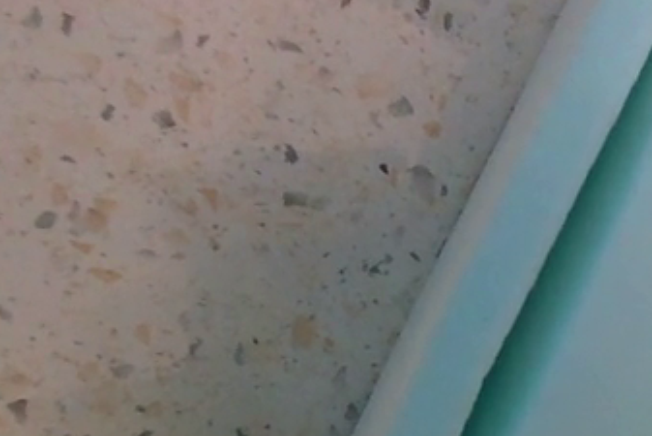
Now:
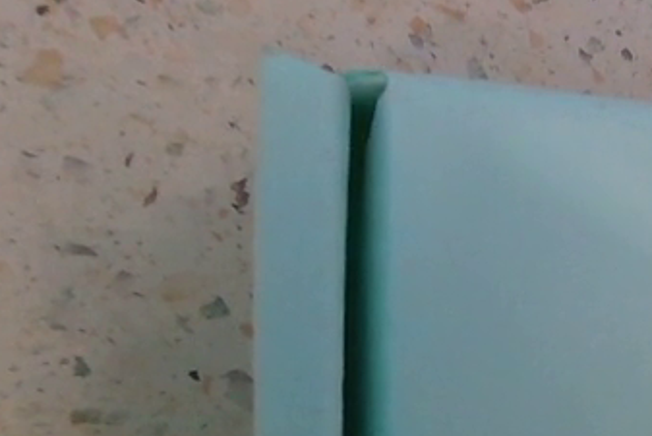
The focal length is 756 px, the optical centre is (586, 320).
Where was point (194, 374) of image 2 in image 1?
[383, 168]
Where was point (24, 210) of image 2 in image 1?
[242, 6]
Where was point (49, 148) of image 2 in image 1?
out of view
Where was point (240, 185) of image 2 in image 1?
out of view
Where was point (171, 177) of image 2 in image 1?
out of view
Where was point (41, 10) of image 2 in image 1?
out of view
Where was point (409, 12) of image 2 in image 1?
out of view
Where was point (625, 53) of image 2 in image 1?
out of view
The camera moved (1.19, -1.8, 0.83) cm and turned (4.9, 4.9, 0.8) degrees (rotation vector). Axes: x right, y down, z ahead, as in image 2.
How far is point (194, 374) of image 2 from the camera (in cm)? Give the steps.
Same point in image 1: (383, 168)
Lens distortion: small
With the camera's turn undone = (383, 168) rotated by (-4.9, -4.9, -0.8) degrees = (313, 234)
Disparity in y = 234 - 374 = -140 px
Pixels from centre = 234 - 320 = -86 px
Depth = (focal length * move down - pixels from centre * move ahead) / disparity = (756 * (-1.8) - (-86) * 0.83) / (-140) = (-1360.8 - (-71.38)) / (-140) = -1289.42 / (-140) = 9.2 cm
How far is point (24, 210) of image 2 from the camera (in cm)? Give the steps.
Same point in image 1: (242, 6)
Lens distortion: too large to triangulate
Estimated depth: about 8.3 cm
